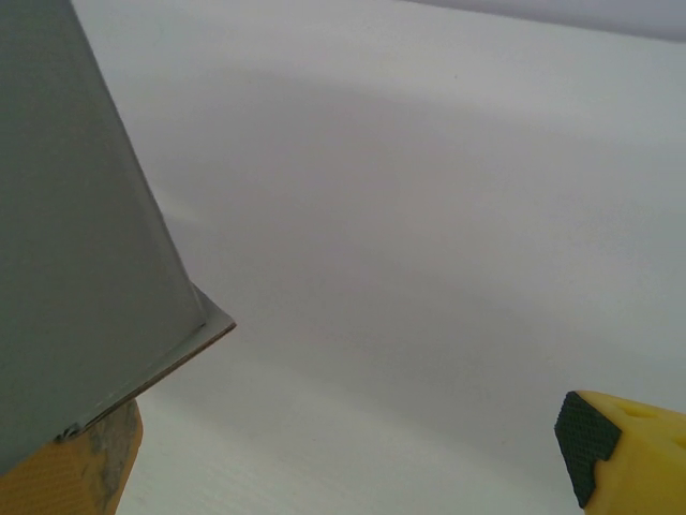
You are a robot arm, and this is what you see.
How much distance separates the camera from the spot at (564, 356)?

9.6 in

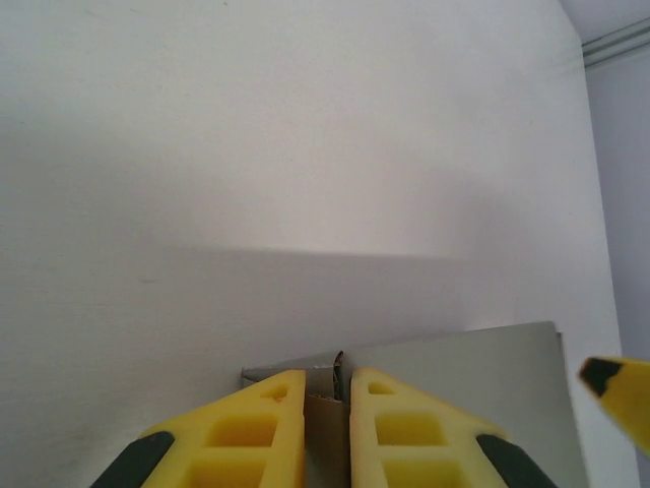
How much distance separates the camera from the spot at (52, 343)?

3.4 in

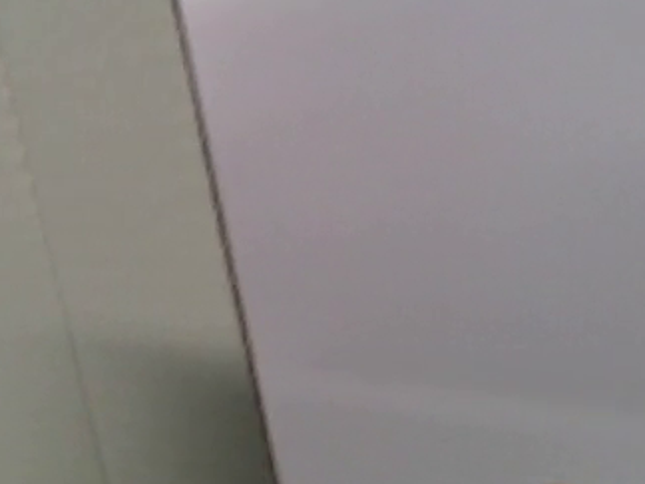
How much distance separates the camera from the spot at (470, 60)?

16.6 in

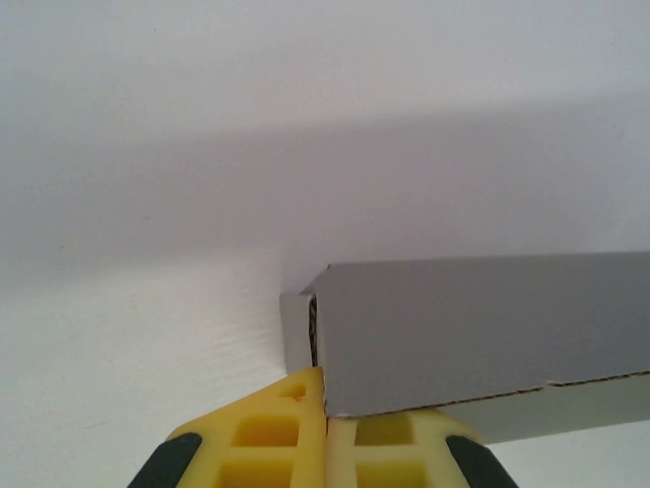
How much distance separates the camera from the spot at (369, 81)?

8.2 in

